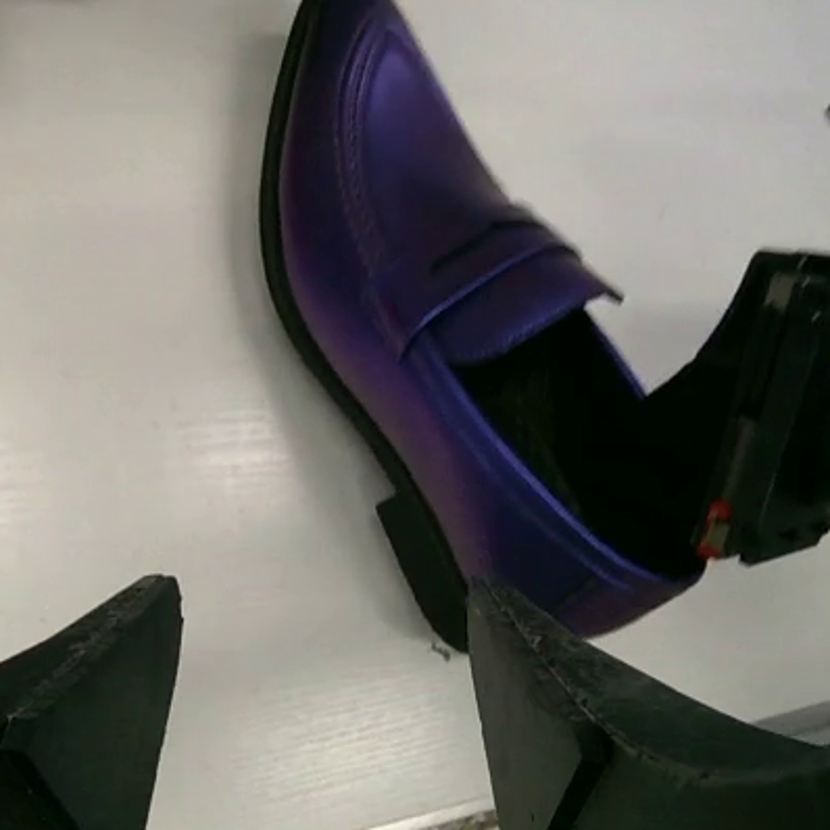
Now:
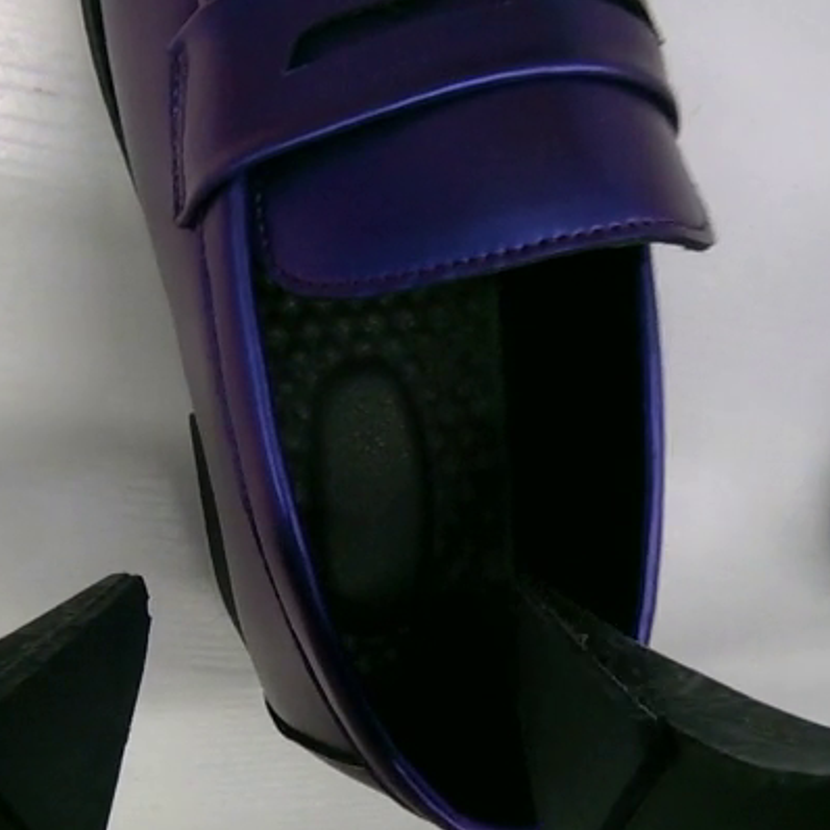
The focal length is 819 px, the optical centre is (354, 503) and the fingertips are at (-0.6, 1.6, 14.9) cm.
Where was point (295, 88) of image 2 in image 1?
[437, 283]
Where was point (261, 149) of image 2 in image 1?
[430, 313]
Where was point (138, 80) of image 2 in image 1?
[338, 326]
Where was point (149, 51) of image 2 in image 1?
[339, 313]
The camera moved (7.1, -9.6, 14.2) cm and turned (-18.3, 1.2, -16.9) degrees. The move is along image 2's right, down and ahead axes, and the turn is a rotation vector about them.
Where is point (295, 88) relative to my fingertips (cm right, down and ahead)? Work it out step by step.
Match in image 1: (437, 283)
Lens distortion: small
Without the rotation = (437, 283) rotated by (18.3, -1.2, 16.9) degrees = (542, 9)
Shift in x = 542 - 295 = 247 px
Pixels from centre = 542 - 354 = 188 px
Depth = (focal length * move right - pixels from centre * move ahead) / shift = (819 * 7.1 - 188 * 14.2) / 247 = (5814.9 - 2669.6) / 247 = 3145.3 / 247 = 12.7 cm
Right of the camera = (x - centre x) * depth / focal length = (295 - 354) * 12.7 / 819 = -0.9 cm
Down from the camera = (y - centre y) * depth / focal length = (88 - 503) * 12.7 / 819 = -6.4 cm
Offset = (right, down, depth) - fingertips = (-0.9, -6.4, 12.7) - (-0.6, 1.6, 14.9) = (-0.3, -8.0, -2.2) cm
Between the fingers? no
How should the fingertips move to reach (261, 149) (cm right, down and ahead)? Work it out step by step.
Match in image 1: (430, 313)
Lens distortion: small
Without the rotation = (430, 313) rotated by (18.3, -1.2, 16.9) degrees = (522, 43)
Shift in x = 522 - 261 = 261 px
Pixels from centre = 522 - 354 = 168 px
Depth = (focal length * move right - pixels from centre * move ahead) / shift = (819 * 7.1 - 168 * 14.2) / 261 = (5814.9 - 2385.6) / 261 = 3429.3 / 261 = 13.1 cm
Right of the camera = (x - centre x) * depth / focal length = (261 - 354) * 13.1 / 819 = -1.5 cm
Down from the camera = (y - centre y) * depth / focal length = (149 - 503) * 13.1 / 819 = -5.7 cm
Offset = (right, down, depth) - fingertips = (-1.5, -5.7, 13.1) - (-0.6, 1.6, 14.9) = (-0.9, -7.3, -1.8) cm
Between the fingers? no
